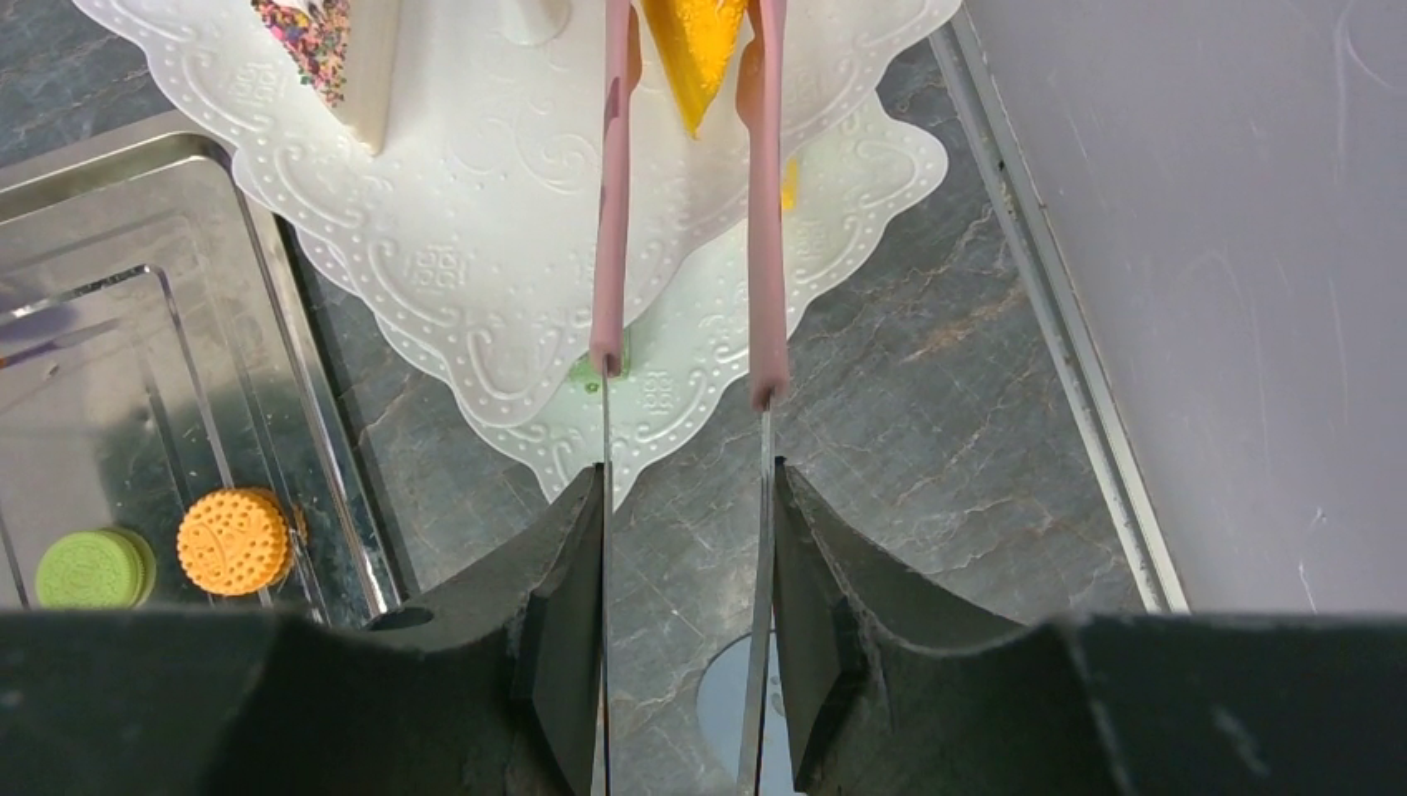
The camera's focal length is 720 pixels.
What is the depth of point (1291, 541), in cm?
30.3
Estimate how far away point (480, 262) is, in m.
0.206
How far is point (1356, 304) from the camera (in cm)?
24.2
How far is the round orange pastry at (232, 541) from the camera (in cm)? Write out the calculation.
True size ≈ 5.1 cm
Edges: (177, 553), (286, 531)
Size in the image = √((286 - 177)² + (553 - 531)²) = 111 px
Depth = focal length · true size / size in the image = 720 · 5.1 / 111 = 33.1 cm
